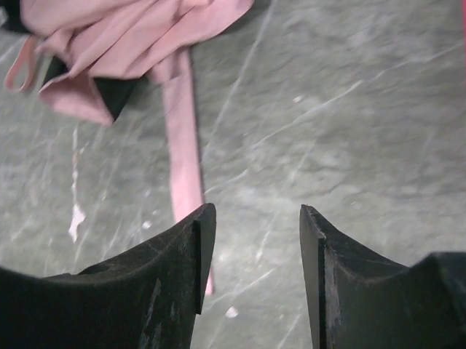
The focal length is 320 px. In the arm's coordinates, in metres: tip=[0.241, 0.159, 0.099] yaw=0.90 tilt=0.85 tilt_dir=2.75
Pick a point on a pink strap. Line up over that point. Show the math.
Pink strap: at (26, 57)
Where the gripper would land: (299, 190)
Error right in the picture ≈ -0.273 m
Error up in the picture ≈ 0.122 m
Picture right, in the arm's axes = (cos(yaw), sin(yaw)) = (cos(0.90), sin(0.90)) = (0.622, 0.783)
Picture up, in the arm's axes = (-sin(yaw), cos(yaw)) = (-0.783, 0.622)
Move = error right × picture right + error up × picture up = -0.273 × (0.622, 0.783) + 0.122 × (-0.783, 0.622) = (-0.265, -0.138) m
Goal = tip + move = (0.241, 0.159) + (-0.265, -0.138) = (-0.024, 0.021) m
Length of the move = √((-0.265)² + (-0.138)²) = 0.299 m
Lined up before the move (within 0.02 m)? 0.299 ≥ 0.02, so no
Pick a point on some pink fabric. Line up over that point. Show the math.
Pink fabric: at (121, 39)
Where the gripper would land: (299, 190)
Error right in the picture ≈ -0.130 m
Error up in the picture ≈ 0.114 m
Picture right, in the arm's axes = (cos(yaw), sin(yaw)) = (cos(0.90), sin(0.90)) = (0.622, 0.783)
Picture up, in the arm's axes = (-sin(yaw), cos(yaw)) = (-0.783, 0.622)
Move = error right × picture right + error up × picture up = -0.130 × (0.622, 0.783) + 0.114 × (-0.783, 0.622) = (-0.170, -0.031) m
Goal = tip + move = (0.241, 0.159) + (-0.170, -0.031) = (0.071, 0.128) m
Length of the move = √((-0.170)² + (-0.031)²) = 0.173 m
Lined up before the move (within 0.02 m)? 0.173 ≥ 0.02, so no
